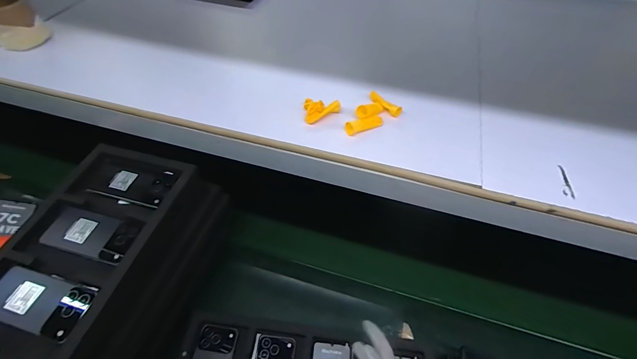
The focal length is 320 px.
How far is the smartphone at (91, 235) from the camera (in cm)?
52.8
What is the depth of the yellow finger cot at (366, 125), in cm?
47.2
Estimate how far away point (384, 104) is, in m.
0.50
